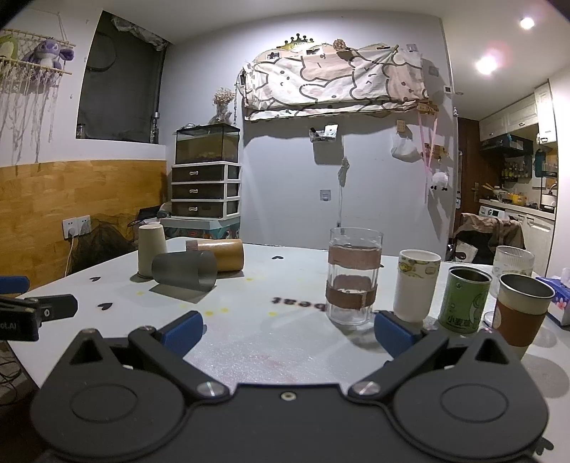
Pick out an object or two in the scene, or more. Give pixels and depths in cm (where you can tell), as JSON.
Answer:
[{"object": "ribbed glass", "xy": [513, 262]}, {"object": "green can", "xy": [463, 301], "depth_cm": 32.2}, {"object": "white paper cup", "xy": [416, 285], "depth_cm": 34.9}, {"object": "brown sleeve", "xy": [522, 310]}]

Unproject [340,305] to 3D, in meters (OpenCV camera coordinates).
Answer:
(0.072, 0.084, 0.373)

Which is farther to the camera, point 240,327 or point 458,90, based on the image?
point 458,90

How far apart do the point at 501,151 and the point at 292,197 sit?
9.340 ft

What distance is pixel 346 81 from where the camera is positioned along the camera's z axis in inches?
45.40

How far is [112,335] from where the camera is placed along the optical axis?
0.303 metres

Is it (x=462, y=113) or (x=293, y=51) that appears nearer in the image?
(x=293, y=51)

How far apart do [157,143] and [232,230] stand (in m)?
0.850

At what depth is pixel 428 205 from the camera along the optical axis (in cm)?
121.5

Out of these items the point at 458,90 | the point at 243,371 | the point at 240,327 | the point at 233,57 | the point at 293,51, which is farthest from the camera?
the point at 458,90

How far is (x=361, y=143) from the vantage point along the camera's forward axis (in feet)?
4.081

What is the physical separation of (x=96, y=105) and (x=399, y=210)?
68.58 inches

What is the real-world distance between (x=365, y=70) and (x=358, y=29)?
312mm

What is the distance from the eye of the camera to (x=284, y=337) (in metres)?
0.345

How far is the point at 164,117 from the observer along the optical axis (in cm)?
151.3

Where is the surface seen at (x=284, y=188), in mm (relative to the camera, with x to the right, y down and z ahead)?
(-35, -319, 1416)

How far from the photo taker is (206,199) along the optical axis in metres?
1.301

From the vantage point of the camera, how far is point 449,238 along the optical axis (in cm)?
123.0
